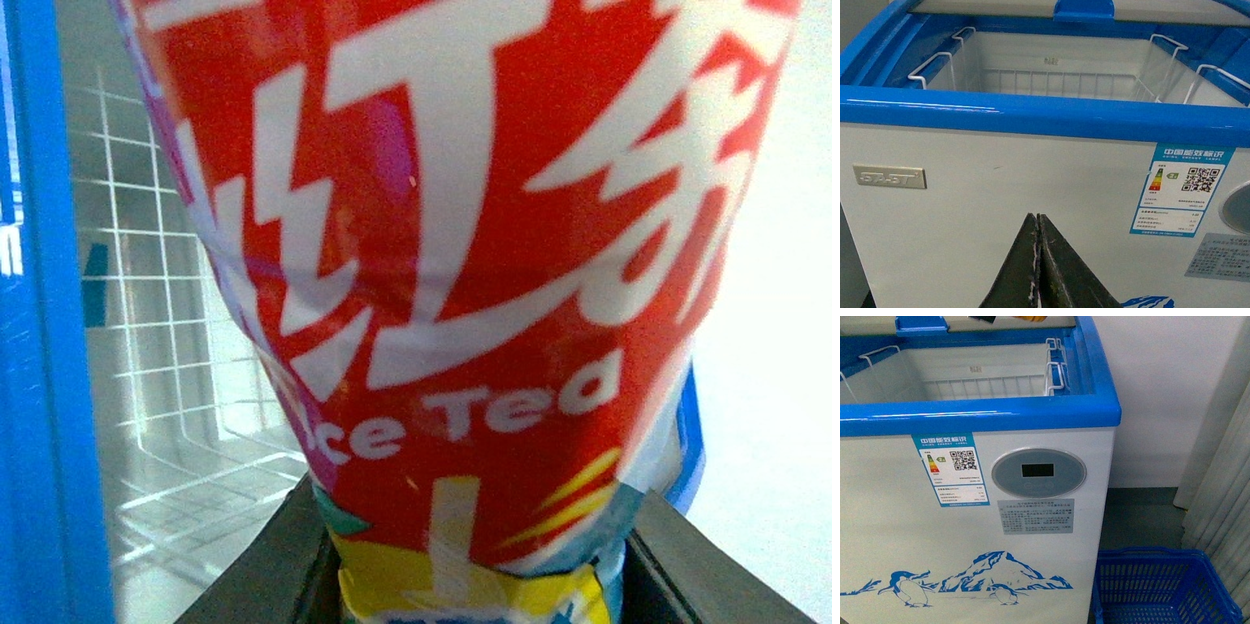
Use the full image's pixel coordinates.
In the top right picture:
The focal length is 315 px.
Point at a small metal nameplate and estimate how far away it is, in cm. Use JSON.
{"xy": [889, 176], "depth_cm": 29.4}
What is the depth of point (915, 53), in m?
0.400
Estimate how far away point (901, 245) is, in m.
0.340
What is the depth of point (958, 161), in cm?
28.0
